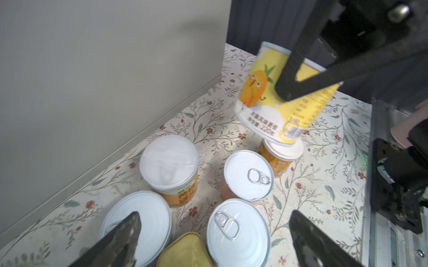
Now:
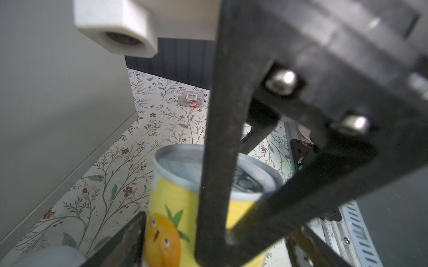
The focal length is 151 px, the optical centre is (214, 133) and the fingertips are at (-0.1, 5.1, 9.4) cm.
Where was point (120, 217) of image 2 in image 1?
[203, 146]
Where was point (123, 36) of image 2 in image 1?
out of view
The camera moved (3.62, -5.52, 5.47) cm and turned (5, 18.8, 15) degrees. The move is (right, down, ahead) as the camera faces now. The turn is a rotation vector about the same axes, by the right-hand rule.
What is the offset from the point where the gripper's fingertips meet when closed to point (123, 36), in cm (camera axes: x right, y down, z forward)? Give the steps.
In image 1: out of view, so can't triangulate
Estimated depth ≈ 7.4 cm
Right of the camera ≈ -4.5 cm
Down from the camera ≈ -4.5 cm
From the fingertips = (right, down, depth) - fingertips = (-4.5, -4.5, 7.4) - (-0.1, 5.1, 9.4) = (-4.4, -9.6, -2.0) cm
Between the fingers? no
